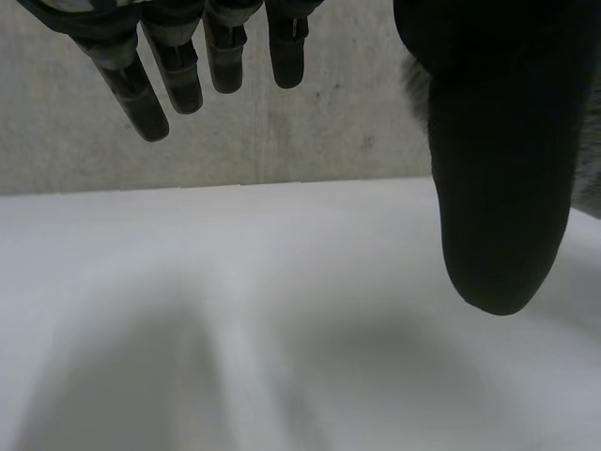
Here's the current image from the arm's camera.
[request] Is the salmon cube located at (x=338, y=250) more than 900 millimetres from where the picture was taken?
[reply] I don't see any salmon cube in this image.
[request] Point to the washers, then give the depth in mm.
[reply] I can't see the washers here.
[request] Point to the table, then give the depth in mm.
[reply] (x=236, y=282), 387 millimetres
